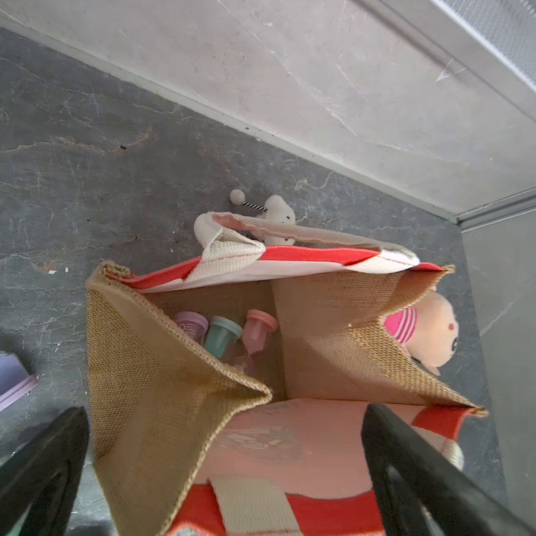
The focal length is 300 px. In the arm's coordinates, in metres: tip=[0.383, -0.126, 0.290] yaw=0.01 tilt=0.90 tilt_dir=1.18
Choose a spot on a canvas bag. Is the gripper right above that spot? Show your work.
Canvas bag: pixel (335, 330)
Spot straight below the gripper: (114, 387)
Error right in the picture ≈ 0.150 m
Error up in the picture ≈ 0.045 m
Picture right, in the arm's axes = (cos(yaw), sin(yaw)) = (cos(0.01), sin(0.01)) = (1.000, 0.010)
Picture up, in the arm's axes = (-sin(yaw), cos(yaw)) = (-0.010, 1.000)
Move = error right × picture right + error up × picture up = 0.150 × (1.000, 0.010) + 0.045 × (-0.010, 1.000) = (0.150, 0.046) m
Target = tip + move = (0.383, -0.126) + (0.150, 0.046) = (0.533, -0.080) m
Distance to move = √(0.150² + 0.046²) = 0.157 m
Lined up (within 0.02 m)? 0.157 ≥ 0.02, so no
